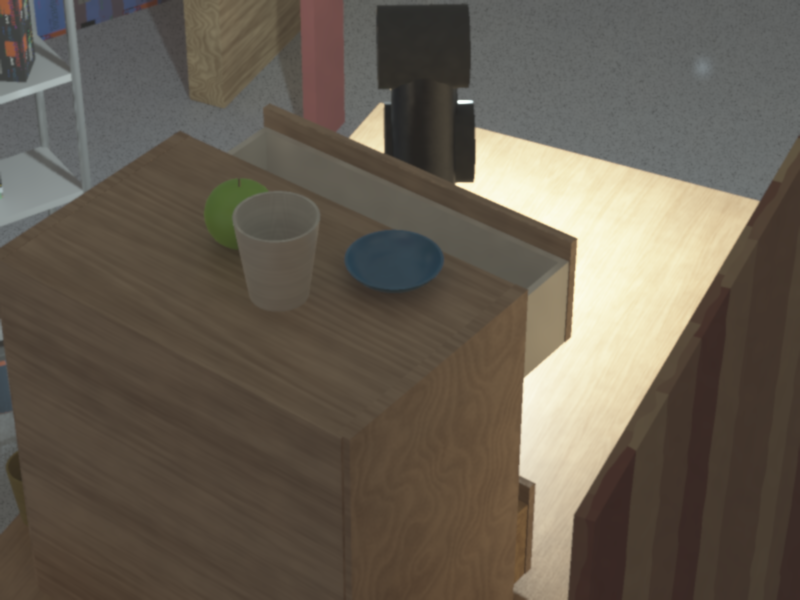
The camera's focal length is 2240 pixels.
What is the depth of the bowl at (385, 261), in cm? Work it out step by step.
Real size ≈ 10.1 cm
Edge pixels: (345, 261), (443, 261)
Apparent size = 443 - 345 = 98 px
Distance = focal length · real size / apparent size = 2240 · 10.1 / 98 = 230.9 cm
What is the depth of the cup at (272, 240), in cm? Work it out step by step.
Real size ≈ 11.9 cm
Edge pixels: (263, 308), (280, 191)
Apparent size = √((280 - 263)² + (308 - 191)²) = 118 px
Distance = focal length · real size / apparent size = 2240 · 11.9 / 118 = 225.9 cm
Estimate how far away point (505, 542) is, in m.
2.490
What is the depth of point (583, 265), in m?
3.139
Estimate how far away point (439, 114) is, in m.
2.752
